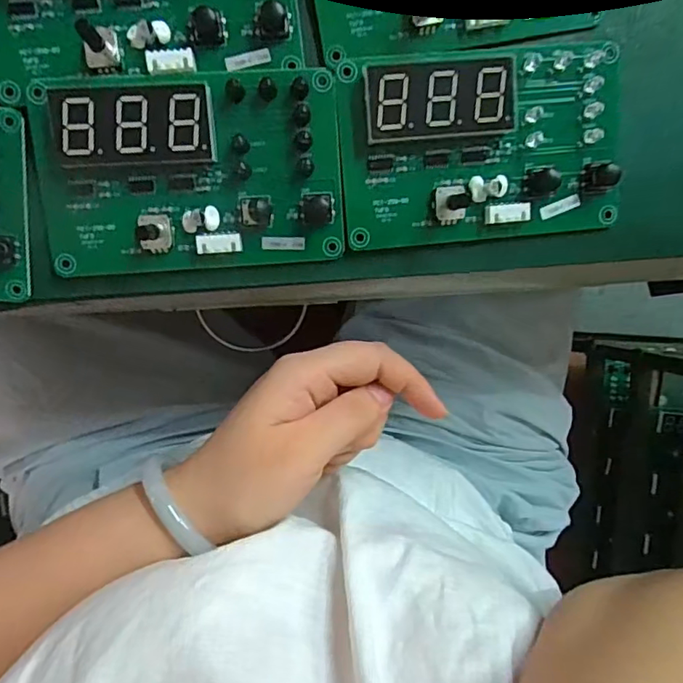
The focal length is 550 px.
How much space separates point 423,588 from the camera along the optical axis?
0.720 feet

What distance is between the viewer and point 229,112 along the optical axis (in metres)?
0.22

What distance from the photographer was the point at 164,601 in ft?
0.64

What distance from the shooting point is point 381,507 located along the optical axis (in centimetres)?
27.0

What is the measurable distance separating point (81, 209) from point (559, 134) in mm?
203

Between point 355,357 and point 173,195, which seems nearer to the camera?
point 173,195

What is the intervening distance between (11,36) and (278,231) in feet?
0.41

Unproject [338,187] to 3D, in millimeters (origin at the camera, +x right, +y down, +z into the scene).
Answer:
(-1, -65, 230)

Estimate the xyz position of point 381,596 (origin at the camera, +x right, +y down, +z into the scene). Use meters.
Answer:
(0.015, 0.100, 0.213)

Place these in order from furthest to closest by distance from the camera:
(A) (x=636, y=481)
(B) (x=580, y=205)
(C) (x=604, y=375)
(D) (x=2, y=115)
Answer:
(C) (x=604, y=375) > (A) (x=636, y=481) > (B) (x=580, y=205) > (D) (x=2, y=115)

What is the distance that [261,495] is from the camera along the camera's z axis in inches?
8.89

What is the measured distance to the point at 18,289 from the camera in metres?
0.23

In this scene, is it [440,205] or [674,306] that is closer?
[440,205]

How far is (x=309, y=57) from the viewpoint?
224 mm

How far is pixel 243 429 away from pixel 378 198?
0.12 m

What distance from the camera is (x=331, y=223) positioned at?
0.765 ft

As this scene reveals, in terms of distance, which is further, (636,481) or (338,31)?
(636,481)

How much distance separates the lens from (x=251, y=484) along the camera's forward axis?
22.6 centimetres

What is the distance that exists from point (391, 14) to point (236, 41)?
2.52 inches

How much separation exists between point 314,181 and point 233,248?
0.04 m

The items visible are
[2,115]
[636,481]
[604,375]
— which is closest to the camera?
[2,115]

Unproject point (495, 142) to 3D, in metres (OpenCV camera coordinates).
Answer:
(0.065, -0.084, 0.231)

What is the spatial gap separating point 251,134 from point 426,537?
194 mm
